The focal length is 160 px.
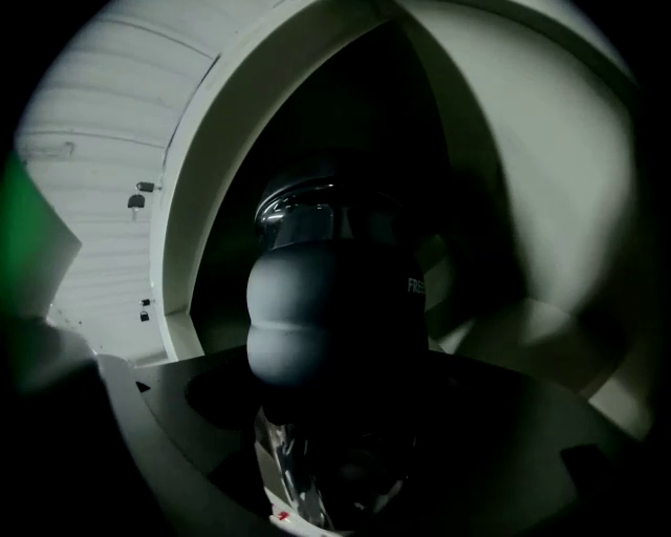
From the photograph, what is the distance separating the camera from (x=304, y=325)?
8.2 centimetres

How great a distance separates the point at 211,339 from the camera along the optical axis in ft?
0.400

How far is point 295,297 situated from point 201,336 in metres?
0.122

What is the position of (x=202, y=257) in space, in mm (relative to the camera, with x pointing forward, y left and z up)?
(89, 93, 8)

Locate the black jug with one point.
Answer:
(336, 314)

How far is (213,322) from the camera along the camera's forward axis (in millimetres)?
131

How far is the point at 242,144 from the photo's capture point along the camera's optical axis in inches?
2.24

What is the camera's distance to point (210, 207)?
0.071 m

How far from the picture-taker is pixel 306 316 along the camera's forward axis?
0.081m

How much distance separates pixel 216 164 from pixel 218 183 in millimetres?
10

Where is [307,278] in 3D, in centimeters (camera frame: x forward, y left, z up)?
(8.1, 1.6, -0.5)

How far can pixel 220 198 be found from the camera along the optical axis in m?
0.071

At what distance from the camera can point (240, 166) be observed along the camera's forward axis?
64 millimetres
